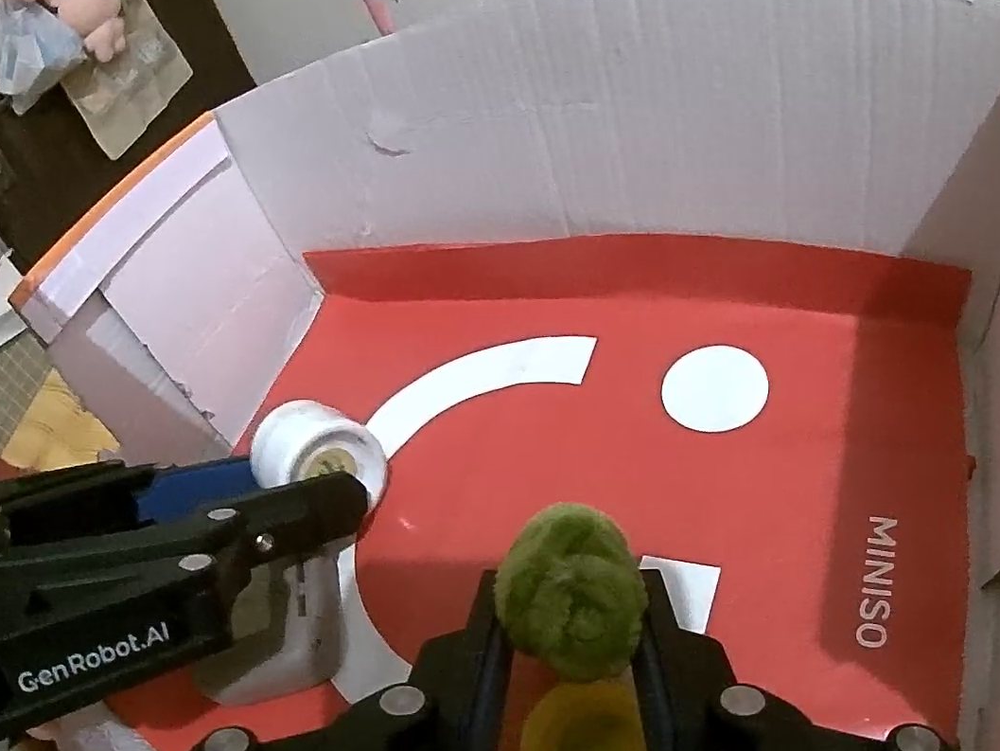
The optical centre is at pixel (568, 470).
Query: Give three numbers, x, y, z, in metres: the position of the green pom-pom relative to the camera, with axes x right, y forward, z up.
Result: 0.001, 0.095, -0.026
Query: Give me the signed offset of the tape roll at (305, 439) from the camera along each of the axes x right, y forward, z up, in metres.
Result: -0.072, 0.149, 0.000
